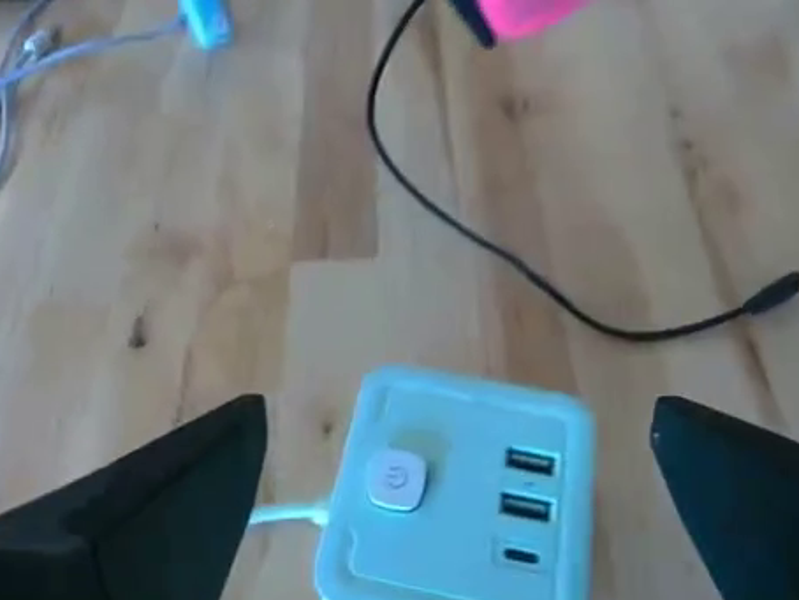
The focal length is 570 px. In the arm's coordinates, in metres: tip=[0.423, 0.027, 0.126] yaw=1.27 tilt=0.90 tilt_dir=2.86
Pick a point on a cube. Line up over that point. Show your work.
Cube: at (456, 497)
Where the gripper would land: (446, 488)
Offset right in the picture ≈ 0.003 m
Offset up in the picture ≈ -0.002 m
Picture right, in the arm's axes = (cos(yaw), sin(yaw)) = (cos(1.27), sin(1.27)) = (0.296, 0.955)
Picture up, in the arm's axes = (-sin(yaw), cos(yaw)) = (-0.955, 0.296)
Move = offset right × picture right + offset up × picture up = 0.003 × (0.296, 0.955) + (-0.002) × (-0.955, 0.296) = (0.003, 0.002) m
Goal = tip + move = (0.423, 0.027) + (0.003, 0.002) = (0.426, 0.029) m
Distance to move = √(0.003² + 0.002²) = 0.004 m
Lined up before the move (within 0.02 m)? 0.004 < 0.02, so yes
